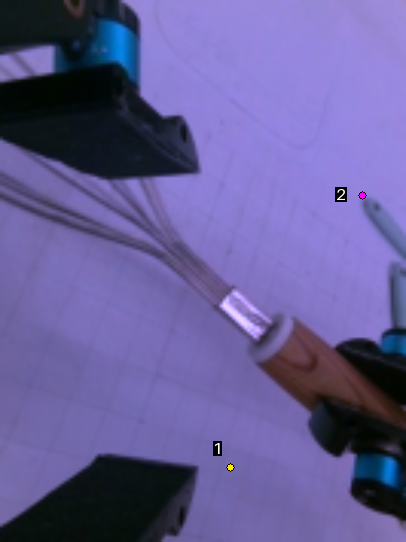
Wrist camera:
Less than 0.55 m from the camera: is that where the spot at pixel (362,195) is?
Yep
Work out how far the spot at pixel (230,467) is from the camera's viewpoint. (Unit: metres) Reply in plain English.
In this image, the depth of the spot at pixel (230,467) is roughly 0.250 m.
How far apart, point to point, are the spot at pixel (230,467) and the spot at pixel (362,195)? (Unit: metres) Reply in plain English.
The distance from the spot at pixel (230,467) to the spot at pixel (362,195) is 0.226 m.
